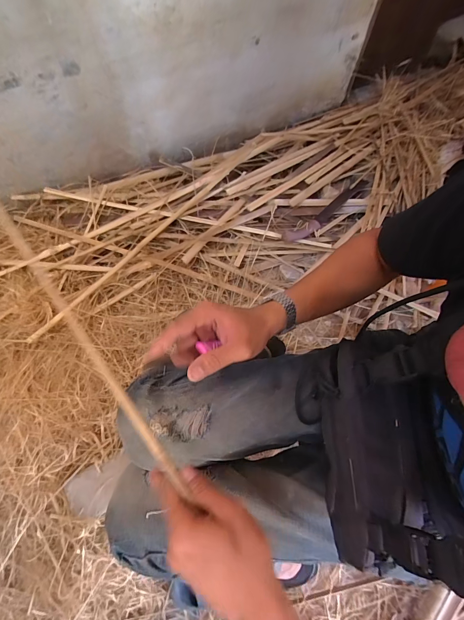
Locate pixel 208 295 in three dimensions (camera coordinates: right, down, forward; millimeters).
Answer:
(-70, -45, 916)

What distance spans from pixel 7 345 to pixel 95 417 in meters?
0.314

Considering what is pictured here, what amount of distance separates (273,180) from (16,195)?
0.792 metres

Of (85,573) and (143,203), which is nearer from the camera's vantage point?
(85,573)

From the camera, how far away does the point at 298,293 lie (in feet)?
1.438

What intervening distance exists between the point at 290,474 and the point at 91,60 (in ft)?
3.172

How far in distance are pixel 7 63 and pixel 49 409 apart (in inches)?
31.02

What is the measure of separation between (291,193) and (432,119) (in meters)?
0.616

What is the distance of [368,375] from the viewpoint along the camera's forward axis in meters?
0.344

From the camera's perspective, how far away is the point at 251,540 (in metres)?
0.271

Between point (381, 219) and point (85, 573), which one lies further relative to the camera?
point (381, 219)

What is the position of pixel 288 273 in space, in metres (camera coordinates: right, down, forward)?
(0.175, -0.114, 0.949)

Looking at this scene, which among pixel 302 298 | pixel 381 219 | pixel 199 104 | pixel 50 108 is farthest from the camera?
pixel 381 219

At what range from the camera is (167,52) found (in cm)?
75.2

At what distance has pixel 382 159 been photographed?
42.54 inches

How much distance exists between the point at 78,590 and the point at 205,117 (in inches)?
48.72

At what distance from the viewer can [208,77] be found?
84.0 cm

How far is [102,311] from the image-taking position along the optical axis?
2.706 feet

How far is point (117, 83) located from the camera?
78.8 centimetres

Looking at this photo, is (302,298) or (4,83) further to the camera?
(4,83)

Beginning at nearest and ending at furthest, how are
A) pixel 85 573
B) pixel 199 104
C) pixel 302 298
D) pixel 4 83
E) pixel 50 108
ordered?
pixel 302 298 → pixel 85 573 → pixel 4 83 → pixel 50 108 → pixel 199 104

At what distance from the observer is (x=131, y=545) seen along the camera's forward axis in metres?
0.362

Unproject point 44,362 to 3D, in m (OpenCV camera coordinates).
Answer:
(-0.482, 0.135, 0.787)
